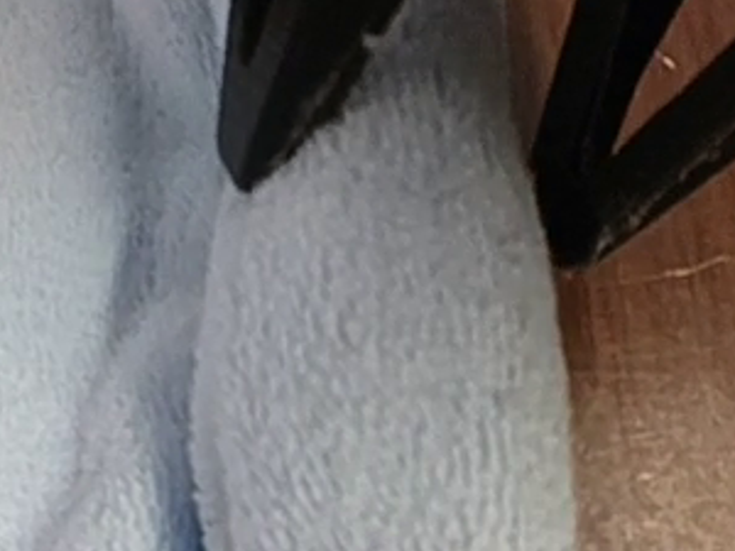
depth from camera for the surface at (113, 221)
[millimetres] Estimated at 128 mm.
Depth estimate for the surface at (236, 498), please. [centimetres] Its depth is about 7.9 cm.
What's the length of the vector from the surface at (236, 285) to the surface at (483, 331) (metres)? Somewhere around 0.028 m.
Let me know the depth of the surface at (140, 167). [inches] Looks like 5.3 in.
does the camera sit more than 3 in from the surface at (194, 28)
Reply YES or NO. YES.
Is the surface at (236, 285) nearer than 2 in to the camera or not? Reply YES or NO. NO.
